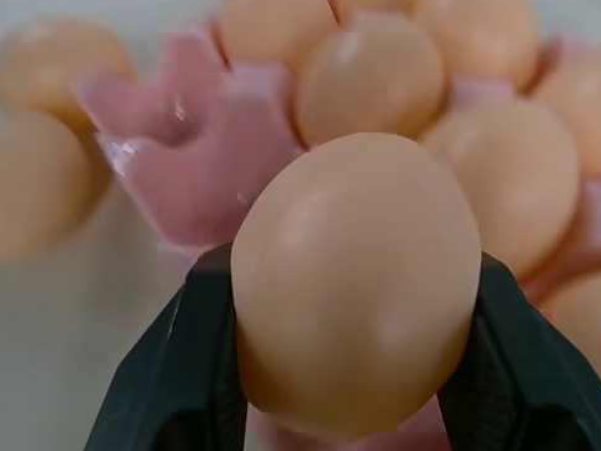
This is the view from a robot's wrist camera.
Edge to edge, how wide is the held egg? A grasp on the held egg requires a jaw opening of about 0.034 meters.
Given the carton and the held egg, return the one farther from the camera. Between the held egg and the carton, the one that lies farther from the camera is the carton.
